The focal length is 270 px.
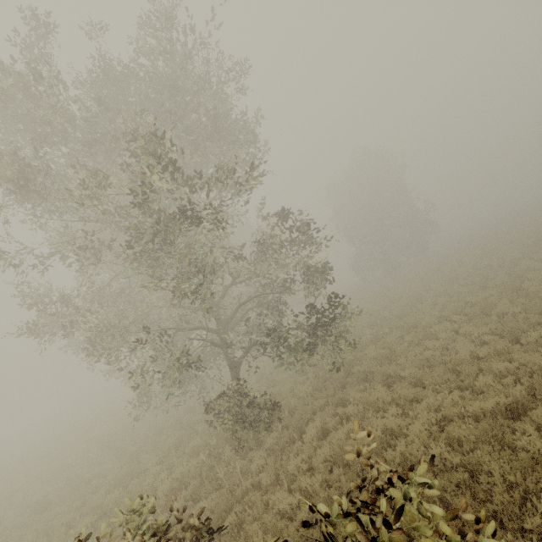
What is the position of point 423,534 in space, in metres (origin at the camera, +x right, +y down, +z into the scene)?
(1.29, 2.23, 2.29)

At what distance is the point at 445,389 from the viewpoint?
8188mm

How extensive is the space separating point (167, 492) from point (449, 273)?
22.9 meters

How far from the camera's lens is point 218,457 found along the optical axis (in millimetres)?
10039

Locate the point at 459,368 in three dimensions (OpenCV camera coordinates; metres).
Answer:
(5.87, 3.05, 8.44)

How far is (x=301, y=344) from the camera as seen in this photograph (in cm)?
1085

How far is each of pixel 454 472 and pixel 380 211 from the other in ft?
109

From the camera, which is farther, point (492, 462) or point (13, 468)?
point (13, 468)

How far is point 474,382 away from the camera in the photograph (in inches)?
311

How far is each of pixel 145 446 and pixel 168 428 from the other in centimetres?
135

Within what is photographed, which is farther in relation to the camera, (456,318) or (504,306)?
(456,318)

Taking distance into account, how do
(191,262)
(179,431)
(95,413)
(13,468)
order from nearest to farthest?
1. (191,262)
2. (179,431)
3. (13,468)
4. (95,413)

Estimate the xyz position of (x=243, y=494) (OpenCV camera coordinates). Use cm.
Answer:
(-79, 640, 777)

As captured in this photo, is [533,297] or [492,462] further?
[533,297]

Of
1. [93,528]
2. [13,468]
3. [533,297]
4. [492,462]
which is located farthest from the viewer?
[13,468]

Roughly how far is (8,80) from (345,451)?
16.7 meters

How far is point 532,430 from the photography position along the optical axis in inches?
220

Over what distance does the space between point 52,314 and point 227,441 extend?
8.62 m
